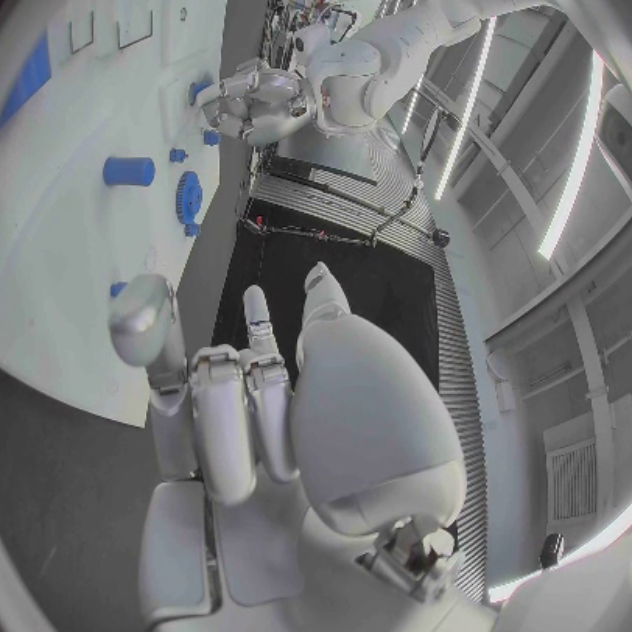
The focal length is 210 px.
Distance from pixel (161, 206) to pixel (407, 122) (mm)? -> 4973 millimeters
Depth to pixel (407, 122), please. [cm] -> 345.0 centimeters
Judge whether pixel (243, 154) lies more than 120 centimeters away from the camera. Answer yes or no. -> no
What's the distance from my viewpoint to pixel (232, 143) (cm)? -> 42.9 centimeters
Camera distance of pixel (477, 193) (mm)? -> 2493 millimeters
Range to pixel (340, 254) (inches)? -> 44.7 inches
